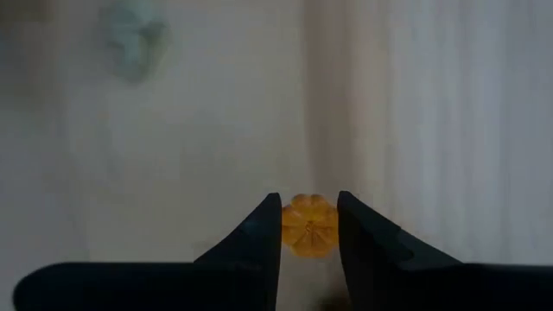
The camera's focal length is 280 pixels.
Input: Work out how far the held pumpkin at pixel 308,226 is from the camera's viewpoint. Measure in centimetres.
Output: Around 10.1cm.
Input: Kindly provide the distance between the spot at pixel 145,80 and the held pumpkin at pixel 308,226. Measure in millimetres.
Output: Around 96mm.
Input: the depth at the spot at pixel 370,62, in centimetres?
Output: Around 15.7cm.
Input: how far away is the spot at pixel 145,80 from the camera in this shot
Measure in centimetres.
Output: Around 12.6cm.
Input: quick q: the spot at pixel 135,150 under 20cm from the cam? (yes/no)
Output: Yes.
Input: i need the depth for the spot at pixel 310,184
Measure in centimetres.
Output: Around 15.2cm.
